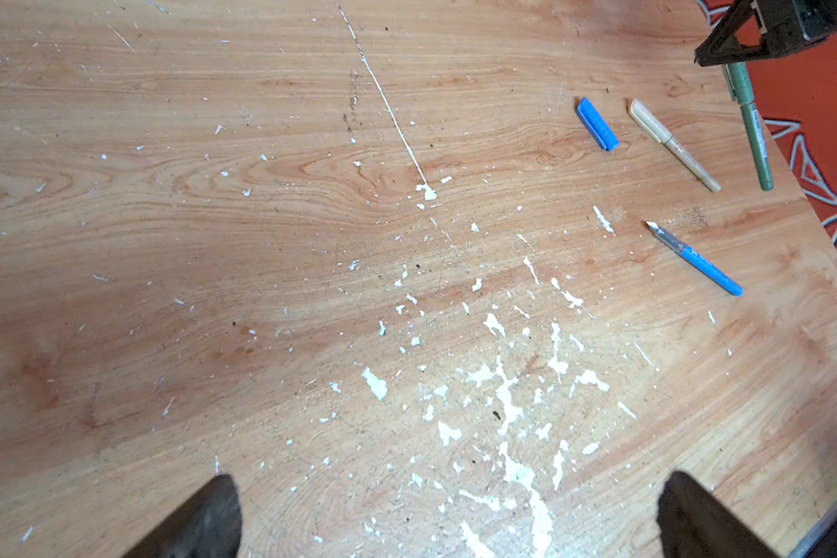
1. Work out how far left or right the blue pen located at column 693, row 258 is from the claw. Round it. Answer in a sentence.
The TCP must translate sideways to align with the blue pen located at column 693, row 258, by 10 in to the right.
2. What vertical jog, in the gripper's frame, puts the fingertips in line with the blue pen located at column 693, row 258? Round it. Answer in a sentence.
The gripper's vertical error to the blue pen located at column 693, row 258, expressed in its own frame, is 4 in down.
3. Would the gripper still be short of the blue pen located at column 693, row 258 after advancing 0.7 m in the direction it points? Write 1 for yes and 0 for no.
0
